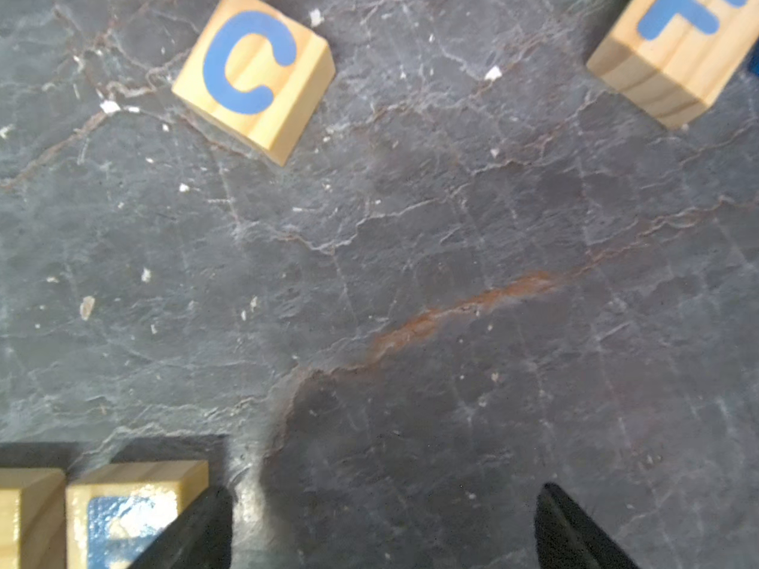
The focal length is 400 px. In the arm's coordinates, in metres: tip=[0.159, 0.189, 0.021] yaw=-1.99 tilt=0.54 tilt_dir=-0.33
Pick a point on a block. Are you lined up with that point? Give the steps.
Block: at (257, 73)
Spot straight below the gripper: (390, 489)
Gap right in the picture ≈ -0.034 m
Gap up in the picture ≈ 0.102 m
Picture right, in the arm's axes = (cos(yaw), sin(yaw)) = (cos(-1.99), sin(-1.99)) = (-0.407, -0.913)
Picture up, in the arm's axes = (-sin(yaw), cos(yaw)) = (0.913, -0.407)
Move = gap right × picture right + gap up × picture up = -0.034 × (-0.407, -0.913) + 0.102 × (0.913, -0.407) = (0.107, -0.010) m
New position = tip + move = (0.159, 0.189) + (0.107, -0.010) = (0.266, 0.179) m
Length of the move = √(0.107² + (-0.010)²) = 0.107 m
Lined up (within 0.02 m)? 0.107 ≥ 0.02, so no
